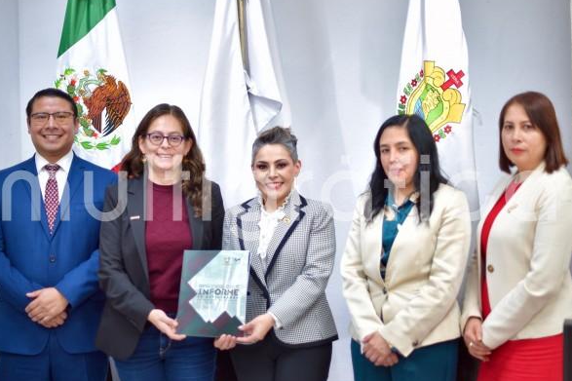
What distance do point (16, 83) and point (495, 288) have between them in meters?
3.06

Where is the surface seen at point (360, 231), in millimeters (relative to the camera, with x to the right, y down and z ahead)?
(272, 150, 2734)

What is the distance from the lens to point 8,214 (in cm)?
290

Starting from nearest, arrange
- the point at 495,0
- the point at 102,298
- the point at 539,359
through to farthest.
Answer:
1. the point at 539,359
2. the point at 102,298
3. the point at 495,0

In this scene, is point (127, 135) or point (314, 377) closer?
point (314, 377)

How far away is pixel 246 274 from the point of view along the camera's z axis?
2.60 m

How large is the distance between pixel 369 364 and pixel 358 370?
0.06 metres

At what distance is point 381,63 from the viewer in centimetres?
392

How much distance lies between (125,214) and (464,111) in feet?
5.16

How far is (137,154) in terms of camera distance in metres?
2.87

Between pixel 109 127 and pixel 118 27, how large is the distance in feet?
1.74

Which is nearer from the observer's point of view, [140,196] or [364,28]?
[140,196]

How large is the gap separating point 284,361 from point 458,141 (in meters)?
1.34

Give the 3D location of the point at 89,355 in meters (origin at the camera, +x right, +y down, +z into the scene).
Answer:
(-0.76, 0.64, 2.88)

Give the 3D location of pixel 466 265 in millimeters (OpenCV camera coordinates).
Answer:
(650, 271, 2687)

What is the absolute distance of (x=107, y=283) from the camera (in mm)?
2715

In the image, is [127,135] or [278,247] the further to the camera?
[127,135]

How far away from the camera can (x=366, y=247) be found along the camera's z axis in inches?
105

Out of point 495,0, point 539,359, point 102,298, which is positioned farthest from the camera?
point 495,0

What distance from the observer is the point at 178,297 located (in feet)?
8.85

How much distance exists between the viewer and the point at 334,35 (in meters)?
3.99

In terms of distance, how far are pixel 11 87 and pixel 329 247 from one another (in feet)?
8.10

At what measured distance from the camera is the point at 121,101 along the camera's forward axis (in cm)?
379
